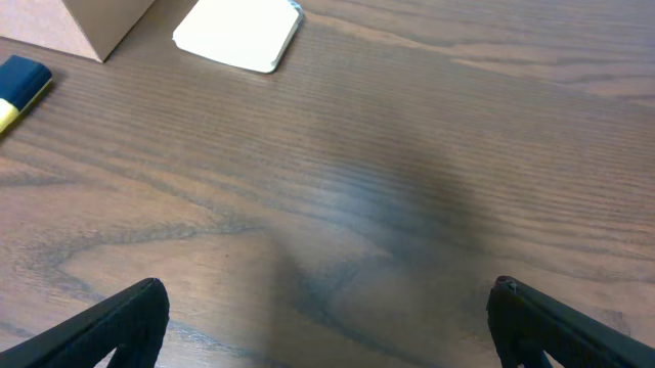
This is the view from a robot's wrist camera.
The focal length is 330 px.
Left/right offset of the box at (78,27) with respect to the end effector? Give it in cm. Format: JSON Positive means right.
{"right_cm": -16.1}
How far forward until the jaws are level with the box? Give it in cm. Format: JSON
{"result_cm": 16.3}
